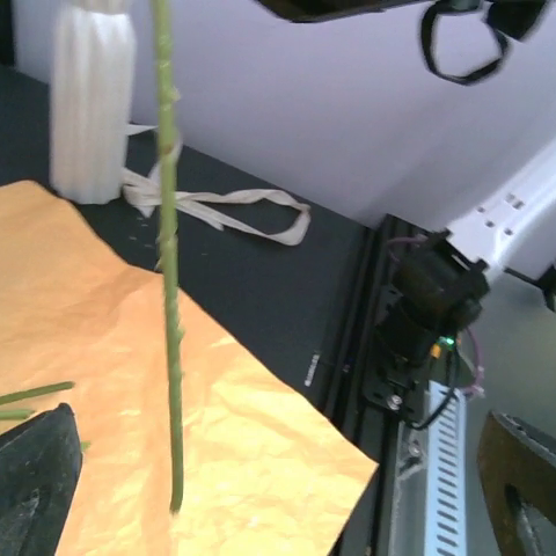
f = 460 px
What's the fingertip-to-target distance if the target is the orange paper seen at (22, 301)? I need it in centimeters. 40.3 cm.
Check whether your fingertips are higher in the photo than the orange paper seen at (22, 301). No.
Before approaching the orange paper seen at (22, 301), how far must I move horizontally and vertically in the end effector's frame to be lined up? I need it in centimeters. Left by 24.1 cm, down by 12.7 cm.
